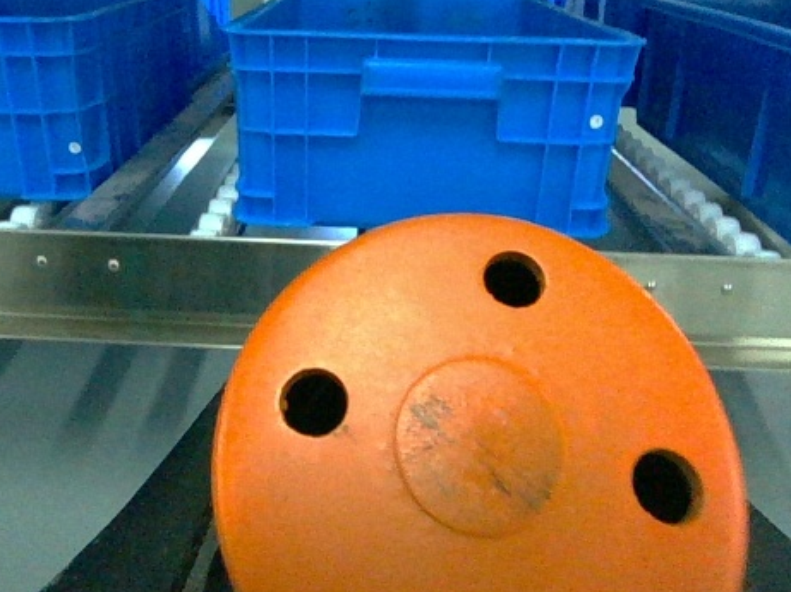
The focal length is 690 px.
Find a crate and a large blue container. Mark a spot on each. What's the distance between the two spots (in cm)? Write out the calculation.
Crate: at (392, 105), depth ≈ 52.7 cm
Large blue container: at (7, 88), depth ≈ 57.2 cm
Difference in the image plane ≈ 31.7 cm
Depth difference = 57.2 - 52.7 = 4.5 cm
Distance = √(difference in the image plane² + depth difference²) = √(31.7² + 4.5²) = 32.0 cm
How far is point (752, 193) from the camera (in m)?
0.64
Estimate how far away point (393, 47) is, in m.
0.51
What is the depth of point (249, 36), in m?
0.51
